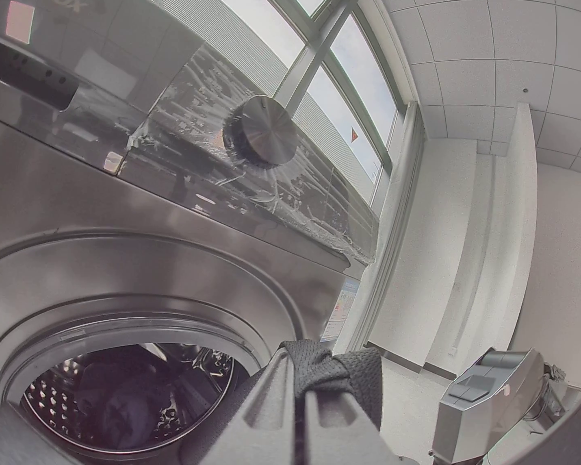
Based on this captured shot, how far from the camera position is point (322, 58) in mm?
1024

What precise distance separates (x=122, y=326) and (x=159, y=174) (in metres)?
0.113

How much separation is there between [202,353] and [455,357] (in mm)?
2542

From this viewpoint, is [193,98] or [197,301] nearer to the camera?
[193,98]

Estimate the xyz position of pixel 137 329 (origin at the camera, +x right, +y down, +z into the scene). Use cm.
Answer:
(-11.6, 7.2, 12.9)

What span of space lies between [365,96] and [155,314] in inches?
79.96

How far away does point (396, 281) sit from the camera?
218.3 cm

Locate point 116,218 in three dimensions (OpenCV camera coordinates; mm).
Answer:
(-109, -9, 109)

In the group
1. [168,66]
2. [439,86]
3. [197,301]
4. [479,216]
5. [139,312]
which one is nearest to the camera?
[168,66]

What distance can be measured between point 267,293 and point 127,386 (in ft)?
1.167

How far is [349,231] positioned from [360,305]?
5.611 feet

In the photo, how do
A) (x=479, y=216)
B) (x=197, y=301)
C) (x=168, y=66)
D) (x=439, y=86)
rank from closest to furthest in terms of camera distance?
(x=168, y=66) < (x=197, y=301) < (x=439, y=86) < (x=479, y=216)

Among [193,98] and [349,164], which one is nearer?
[193,98]

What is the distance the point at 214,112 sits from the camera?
0.133 meters

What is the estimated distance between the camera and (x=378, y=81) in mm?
1636

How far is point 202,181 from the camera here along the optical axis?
140mm

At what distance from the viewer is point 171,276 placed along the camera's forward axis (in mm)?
149

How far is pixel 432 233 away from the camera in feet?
6.732

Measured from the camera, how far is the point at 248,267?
190mm

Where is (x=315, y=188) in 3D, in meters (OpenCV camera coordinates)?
(0.027, -0.048, 0.224)

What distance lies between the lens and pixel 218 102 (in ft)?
0.441

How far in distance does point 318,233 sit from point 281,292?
0.078 meters

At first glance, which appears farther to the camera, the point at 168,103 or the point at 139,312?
the point at 139,312
